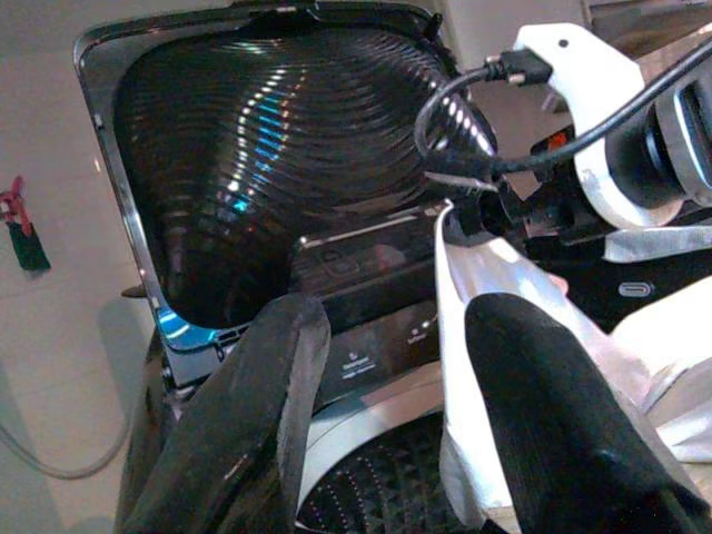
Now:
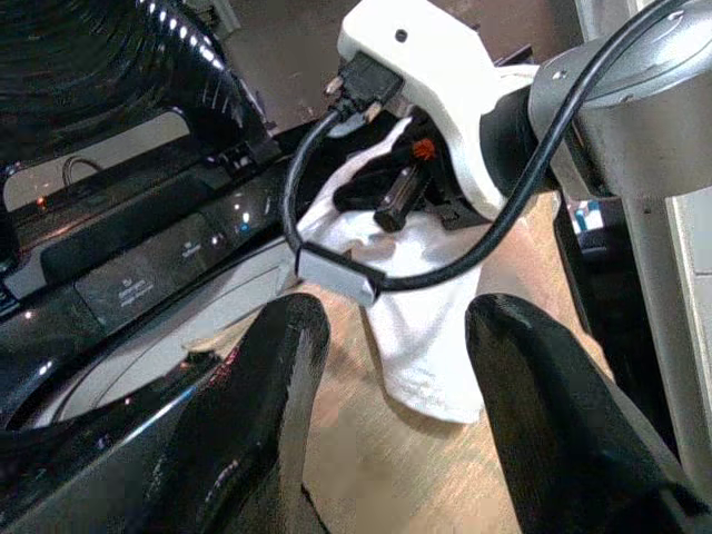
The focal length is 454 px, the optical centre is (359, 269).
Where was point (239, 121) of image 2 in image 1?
hidden
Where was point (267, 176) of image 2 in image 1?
hidden
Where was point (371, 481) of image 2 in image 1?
out of view
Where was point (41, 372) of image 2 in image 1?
hidden
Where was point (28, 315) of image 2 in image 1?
hidden
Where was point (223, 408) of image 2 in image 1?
on the gripper
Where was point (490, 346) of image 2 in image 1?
on the gripper
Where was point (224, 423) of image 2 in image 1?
on the gripper
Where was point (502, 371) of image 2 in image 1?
on the gripper
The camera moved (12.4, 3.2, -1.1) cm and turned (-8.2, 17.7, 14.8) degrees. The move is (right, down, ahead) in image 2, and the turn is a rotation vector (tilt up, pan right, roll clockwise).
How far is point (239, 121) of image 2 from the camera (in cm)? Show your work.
Same point in image 1: hidden, so can't triangulate
Estimated depth ≈ 63.4 cm
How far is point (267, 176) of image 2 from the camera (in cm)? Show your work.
Same point in image 1: hidden, so can't triangulate
Estimated depth ≈ 66.9 cm
